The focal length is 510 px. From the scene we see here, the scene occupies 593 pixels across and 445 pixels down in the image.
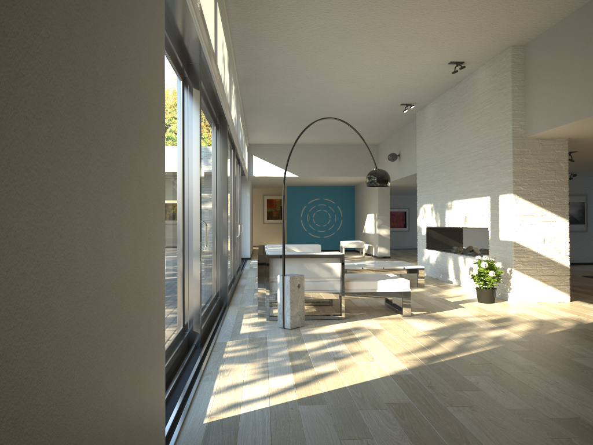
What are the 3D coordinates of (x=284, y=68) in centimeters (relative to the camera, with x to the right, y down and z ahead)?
(-16, -200, 697)

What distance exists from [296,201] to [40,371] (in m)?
16.2

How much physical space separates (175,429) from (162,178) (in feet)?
4.00

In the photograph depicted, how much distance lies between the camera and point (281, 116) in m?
10.1

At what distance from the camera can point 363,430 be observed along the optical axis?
235 centimetres

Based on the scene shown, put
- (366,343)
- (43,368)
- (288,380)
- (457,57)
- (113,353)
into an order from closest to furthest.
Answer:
(43,368)
(113,353)
(288,380)
(366,343)
(457,57)

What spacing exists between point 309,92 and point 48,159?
760 centimetres

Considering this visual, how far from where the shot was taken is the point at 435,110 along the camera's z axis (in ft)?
28.6

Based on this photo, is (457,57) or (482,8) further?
(457,57)

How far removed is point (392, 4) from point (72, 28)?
4.43 m

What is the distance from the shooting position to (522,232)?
607 cm

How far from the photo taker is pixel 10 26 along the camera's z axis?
2.63ft

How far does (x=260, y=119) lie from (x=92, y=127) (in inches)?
368

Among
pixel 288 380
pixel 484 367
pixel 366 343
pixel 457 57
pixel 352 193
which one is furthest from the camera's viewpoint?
pixel 352 193

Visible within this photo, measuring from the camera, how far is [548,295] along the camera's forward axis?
20.0 feet

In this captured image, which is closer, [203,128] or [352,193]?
[203,128]

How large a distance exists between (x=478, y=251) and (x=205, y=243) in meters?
5.15

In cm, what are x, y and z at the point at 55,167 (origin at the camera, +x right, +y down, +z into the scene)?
(-46, -9, 98)

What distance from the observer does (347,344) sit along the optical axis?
402 cm

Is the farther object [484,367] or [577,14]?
[577,14]

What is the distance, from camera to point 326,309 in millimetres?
5647

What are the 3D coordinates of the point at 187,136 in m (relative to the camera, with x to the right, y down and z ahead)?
(-0.85, -0.62, 4.01)

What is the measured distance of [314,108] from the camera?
30.9 feet
